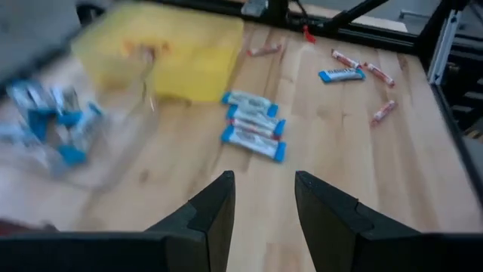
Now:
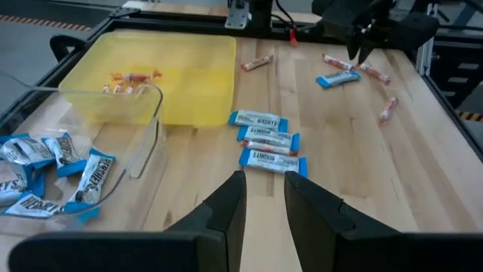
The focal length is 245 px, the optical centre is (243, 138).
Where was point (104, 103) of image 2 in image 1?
[108, 65]
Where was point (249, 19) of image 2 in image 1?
[265, 7]
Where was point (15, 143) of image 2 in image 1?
[27, 91]
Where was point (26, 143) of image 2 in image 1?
[36, 91]
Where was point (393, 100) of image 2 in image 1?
[391, 103]
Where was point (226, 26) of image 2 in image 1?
[242, 11]
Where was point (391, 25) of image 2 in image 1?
moved
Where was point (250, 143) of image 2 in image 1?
[236, 121]
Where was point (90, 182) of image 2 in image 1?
[82, 133]
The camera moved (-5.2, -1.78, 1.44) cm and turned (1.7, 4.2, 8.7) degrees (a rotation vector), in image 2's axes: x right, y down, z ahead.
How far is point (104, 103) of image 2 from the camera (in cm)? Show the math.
Same point in image 1: (108, 65)
Lens distortion: small
Without the rotation = (108, 65) rotated by (-1.7, -4.2, -8.7) degrees = (75, 93)
Disparity in x = 75 − 104 = -29 px
Pixels from centre = 75 − 243 = -168 px
Depth = (focal length × move right − pixels from centre × move ahead) / disparity = (245 × (-5.2) − (-168) × 1.44) / (-29) = (-1274 − (-241.92)) / (-29) = -1032.08 / (-29) = 35.6 cm
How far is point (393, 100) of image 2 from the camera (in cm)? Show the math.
Same point in image 1: (391, 103)
Lens distortion: small
Without the rotation = (391, 103) rotated by (-1.7, -4.2, -8.7) degrees = (361, 92)
Disparity in x = 361 − 393 = -32 px
Pixels from centre = 361 − 243 = 118 px
Depth = (focal length × move right − pixels from centre × move ahead) / disparity = (245 × (-5.2) − 118 × 1.44) / (-32) = (-1274 − 169.92) / (-32) = -1443.92 / (-32) = 45.1 cm
